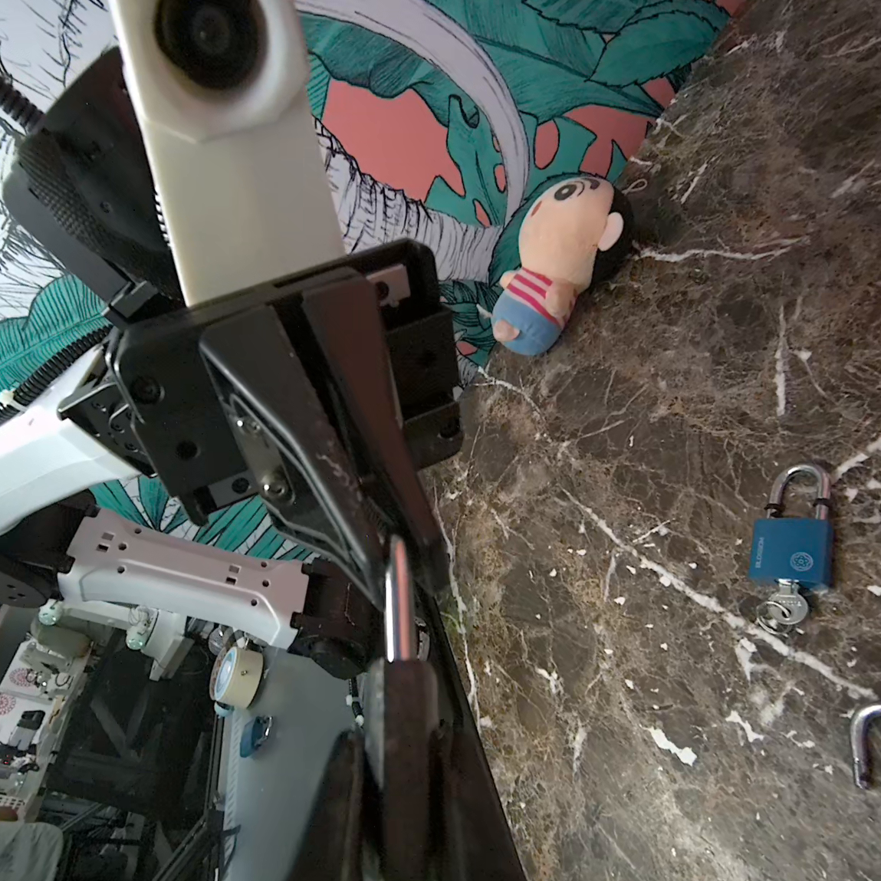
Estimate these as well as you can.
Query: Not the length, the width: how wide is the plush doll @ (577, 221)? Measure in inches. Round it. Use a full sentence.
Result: To fit around the plush doll @ (577, 221), the fingers should spread 4 inches.
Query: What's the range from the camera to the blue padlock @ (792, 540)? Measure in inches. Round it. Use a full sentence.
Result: The distance between the lens and the blue padlock @ (792, 540) is 11 inches.
